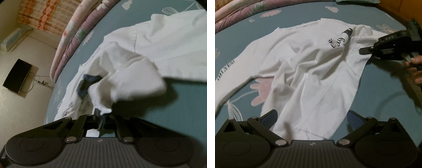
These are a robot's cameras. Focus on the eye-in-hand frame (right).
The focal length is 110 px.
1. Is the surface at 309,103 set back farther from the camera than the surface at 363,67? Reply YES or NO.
NO
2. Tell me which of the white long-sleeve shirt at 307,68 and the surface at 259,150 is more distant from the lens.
white long-sleeve shirt at 307,68
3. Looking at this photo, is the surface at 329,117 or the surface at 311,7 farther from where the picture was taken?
surface at 311,7
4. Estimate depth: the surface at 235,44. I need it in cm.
34.8
